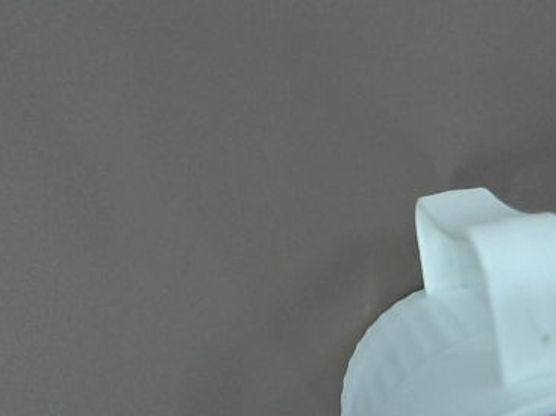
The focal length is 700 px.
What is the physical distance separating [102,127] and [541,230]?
5.07 inches

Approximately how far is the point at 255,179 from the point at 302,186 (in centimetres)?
1.4

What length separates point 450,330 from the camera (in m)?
0.168

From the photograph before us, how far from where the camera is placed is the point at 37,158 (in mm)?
207

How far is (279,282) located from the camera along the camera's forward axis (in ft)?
0.692

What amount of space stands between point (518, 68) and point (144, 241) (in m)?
0.121

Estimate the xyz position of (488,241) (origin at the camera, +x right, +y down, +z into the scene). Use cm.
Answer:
(3.9, 0.6, 13.1)

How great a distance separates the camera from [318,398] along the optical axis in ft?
0.705

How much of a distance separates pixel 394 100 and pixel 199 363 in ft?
0.321

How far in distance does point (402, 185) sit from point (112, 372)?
103 mm

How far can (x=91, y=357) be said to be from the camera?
21.4 centimetres

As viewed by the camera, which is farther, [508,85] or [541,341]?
[508,85]

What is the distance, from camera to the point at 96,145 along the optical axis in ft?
0.678

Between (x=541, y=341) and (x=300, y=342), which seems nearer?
(x=541, y=341)

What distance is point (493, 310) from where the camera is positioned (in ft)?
0.423

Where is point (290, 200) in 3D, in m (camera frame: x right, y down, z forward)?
(0.004, -0.002, 0.208)

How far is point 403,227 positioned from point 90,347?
0.329 ft

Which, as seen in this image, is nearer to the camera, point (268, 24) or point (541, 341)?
point (541, 341)

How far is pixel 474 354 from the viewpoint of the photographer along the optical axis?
150mm

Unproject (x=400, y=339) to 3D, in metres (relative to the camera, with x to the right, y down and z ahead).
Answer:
(0.032, 0.034, 0.182)

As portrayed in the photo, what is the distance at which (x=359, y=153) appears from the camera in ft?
0.676
